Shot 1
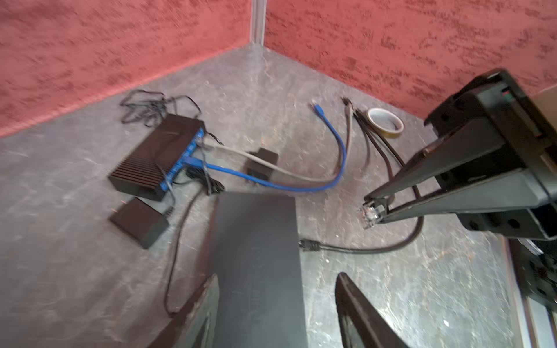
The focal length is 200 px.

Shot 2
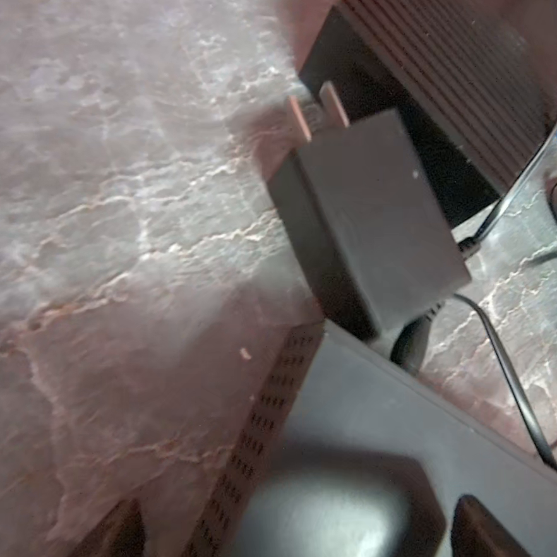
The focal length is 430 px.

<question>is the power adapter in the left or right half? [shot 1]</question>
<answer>left</answer>
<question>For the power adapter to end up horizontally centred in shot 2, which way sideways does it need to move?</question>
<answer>left</answer>
